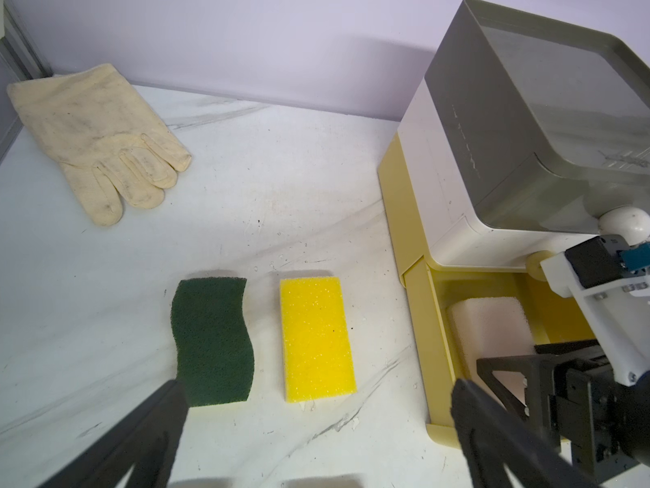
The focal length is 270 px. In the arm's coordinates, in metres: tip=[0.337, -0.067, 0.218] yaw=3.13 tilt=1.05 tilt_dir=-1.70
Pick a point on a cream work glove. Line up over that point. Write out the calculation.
Cream work glove: at (102, 136)
Going straight down, the gripper lands at: (280, 414)
Offset right in the picture ≈ -0.250 m
Offset up in the picture ≈ 0.287 m
Picture right, in the arm's axes = (cos(yaw), sin(yaw)) = (cos(3.13), sin(3.13)) = (-1.000, 0.012)
Picture up, in the arm's axes = (-sin(yaw), cos(yaw)) = (-0.012, -1.000)
Move = offset right × picture right + offset up × picture up = -0.250 × (-1.000, 0.012) + 0.287 × (-0.012, -1.000) = (0.247, -0.290) m
Goal = tip + move = (0.337, -0.067) + (0.247, -0.290) = (0.584, -0.357) m
Length of the move = √(0.247² + (-0.290)²) = 0.381 m
Lined up before moving (within 0.02 m)? 0.381 ≥ 0.02, so no
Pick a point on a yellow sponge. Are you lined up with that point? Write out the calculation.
Yellow sponge: at (317, 338)
Going straight down, the gripper lands at: (280, 414)
Offset right in the picture ≈ 0.031 m
Offset up in the picture ≈ 0.062 m
Picture right, in the arm's axes = (cos(yaw), sin(yaw)) = (cos(3.13), sin(3.13)) = (-1.000, 0.012)
Picture up, in the arm's axes = (-sin(yaw), cos(yaw)) = (-0.012, -1.000)
Move = offset right × picture right + offset up × picture up = 0.031 × (-1.000, 0.012) + 0.062 × (-0.012, -1.000) = (-0.032, -0.062) m
Goal = tip + move = (0.337, -0.067) + (-0.032, -0.062) = (0.305, -0.129) m
Length of the move = √((-0.032)² + (-0.062)²) = 0.070 m
Lined up (within 0.02 m)? 0.070 ≥ 0.02, so no
